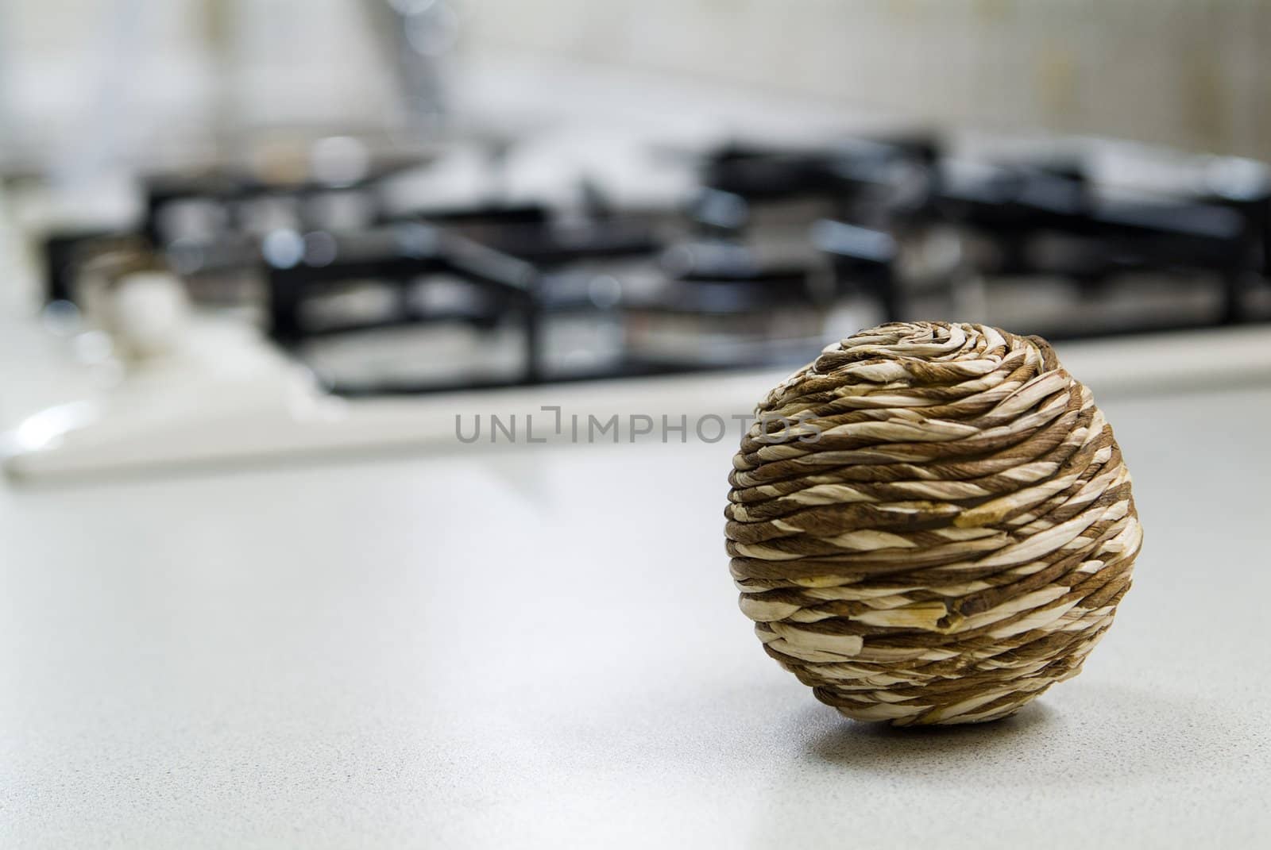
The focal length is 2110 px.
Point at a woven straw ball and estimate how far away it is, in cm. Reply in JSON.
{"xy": [932, 524], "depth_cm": 42.1}
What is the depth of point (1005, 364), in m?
0.44
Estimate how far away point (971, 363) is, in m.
0.43
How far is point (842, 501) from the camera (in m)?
0.43
